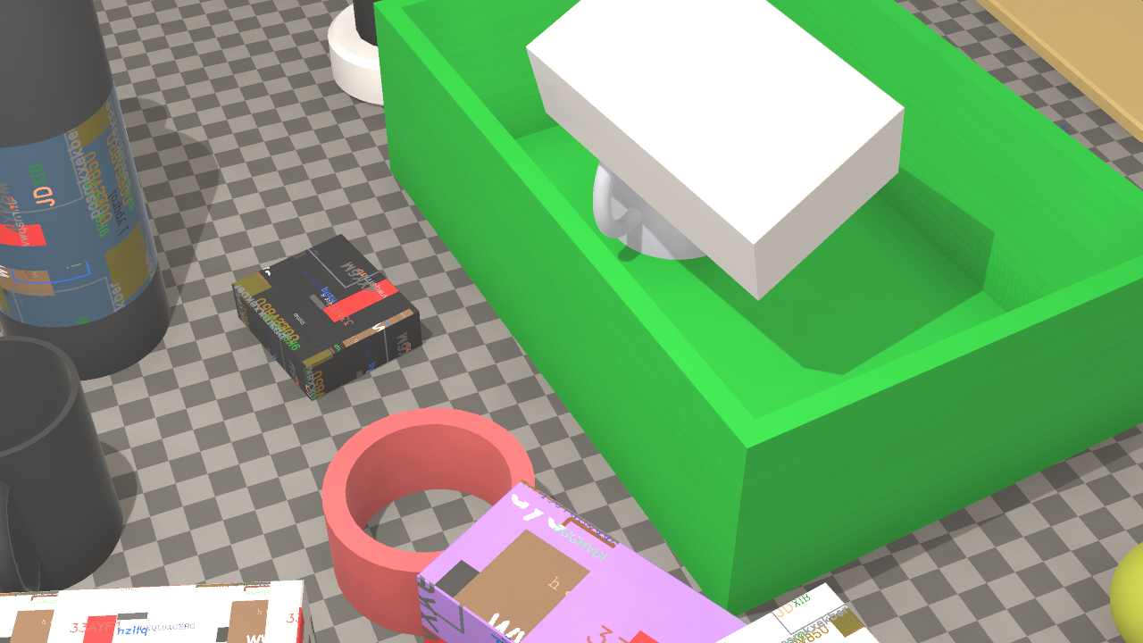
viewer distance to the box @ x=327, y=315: 799 mm.
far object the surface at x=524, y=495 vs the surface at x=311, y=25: The surface at x=311, y=25.
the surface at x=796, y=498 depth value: 653 mm.
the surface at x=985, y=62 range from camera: 1019 mm.
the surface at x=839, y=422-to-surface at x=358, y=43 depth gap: 339 mm.
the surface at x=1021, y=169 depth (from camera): 785 mm.
